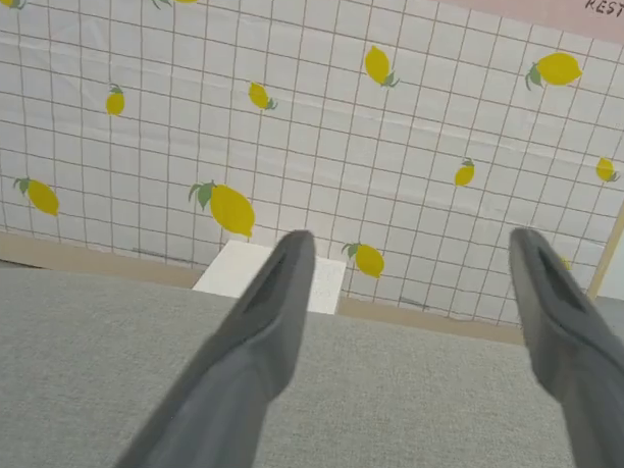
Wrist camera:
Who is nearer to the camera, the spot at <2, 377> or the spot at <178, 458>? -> spot at <178, 458>
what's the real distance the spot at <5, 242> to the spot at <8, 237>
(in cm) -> 1.6
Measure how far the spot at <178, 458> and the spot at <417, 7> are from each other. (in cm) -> 78.6
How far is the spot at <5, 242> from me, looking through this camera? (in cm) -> 104.3
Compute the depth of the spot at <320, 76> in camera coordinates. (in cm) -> 80.2
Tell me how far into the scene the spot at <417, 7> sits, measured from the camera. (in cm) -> 73.3
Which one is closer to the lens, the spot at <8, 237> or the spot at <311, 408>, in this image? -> spot at <311, 408>
